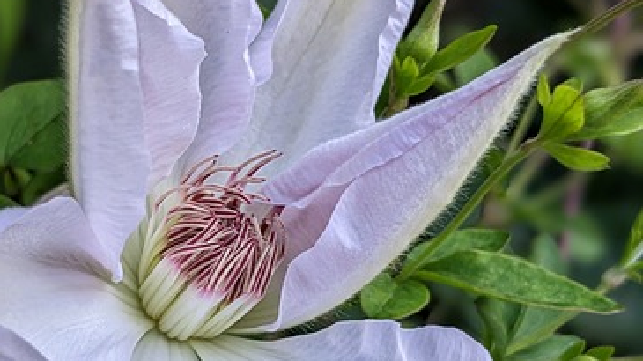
Edge to edge, the flower center spans 2.1 cm.
Along its longest axis, the small green leaflet at (x=513, y=282) measures 3.1 cm.
